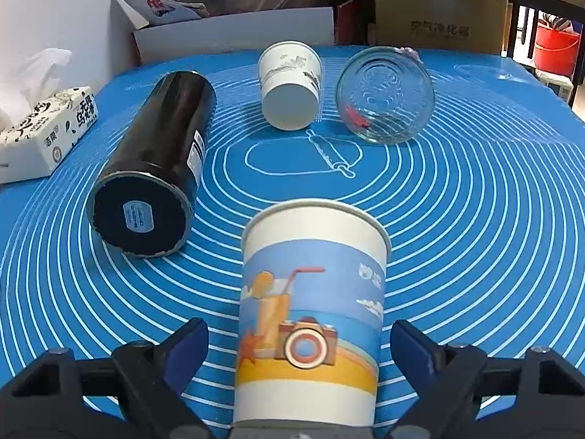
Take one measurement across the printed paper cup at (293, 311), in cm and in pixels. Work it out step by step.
Physical size: about 5.5 cm
Edges: (239, 309), (383, 316)
Size in the image = sqrt((383 - 239)^2 + (316 - 309)^2) = 144 px
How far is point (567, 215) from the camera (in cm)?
23.8
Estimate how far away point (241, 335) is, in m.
0.13
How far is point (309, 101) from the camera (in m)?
0.33
